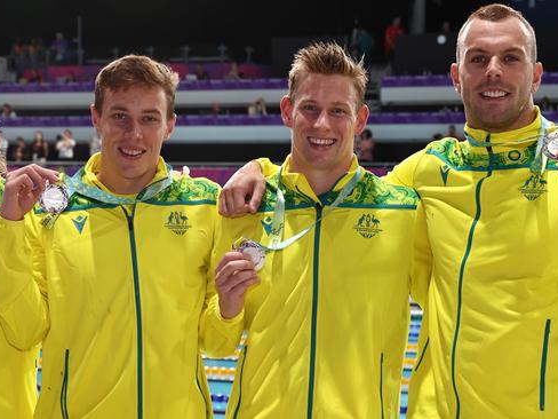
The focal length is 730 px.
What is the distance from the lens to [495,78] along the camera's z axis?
2339 mm

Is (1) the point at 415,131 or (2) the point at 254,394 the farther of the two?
(1) the point at 415,131

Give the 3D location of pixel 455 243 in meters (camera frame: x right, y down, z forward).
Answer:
(0.55, 0.11, 2.31)

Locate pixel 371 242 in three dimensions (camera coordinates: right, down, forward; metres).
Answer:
(0.29, 0.10, 2.29)

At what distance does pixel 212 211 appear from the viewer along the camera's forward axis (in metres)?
2.38

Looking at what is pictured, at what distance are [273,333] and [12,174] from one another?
3.05 feet

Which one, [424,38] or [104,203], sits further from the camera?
[424,38]

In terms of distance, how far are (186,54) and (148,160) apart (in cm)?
1808

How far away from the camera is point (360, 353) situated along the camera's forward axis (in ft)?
7.32

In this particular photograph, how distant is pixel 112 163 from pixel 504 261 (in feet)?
4.16

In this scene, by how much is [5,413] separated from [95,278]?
558mm

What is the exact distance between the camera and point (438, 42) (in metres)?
16.0

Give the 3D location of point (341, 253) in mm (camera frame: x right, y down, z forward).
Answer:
(193, 137, 2270)

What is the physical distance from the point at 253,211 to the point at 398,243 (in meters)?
0.47

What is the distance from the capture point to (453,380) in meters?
2.27

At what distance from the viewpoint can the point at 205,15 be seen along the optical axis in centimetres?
2134

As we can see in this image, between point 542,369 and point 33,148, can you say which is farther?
point 33,148

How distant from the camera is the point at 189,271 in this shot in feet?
7.54

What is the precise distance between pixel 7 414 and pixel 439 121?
13.0 metres

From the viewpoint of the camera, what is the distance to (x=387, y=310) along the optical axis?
2.28 metres

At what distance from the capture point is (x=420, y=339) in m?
2.49
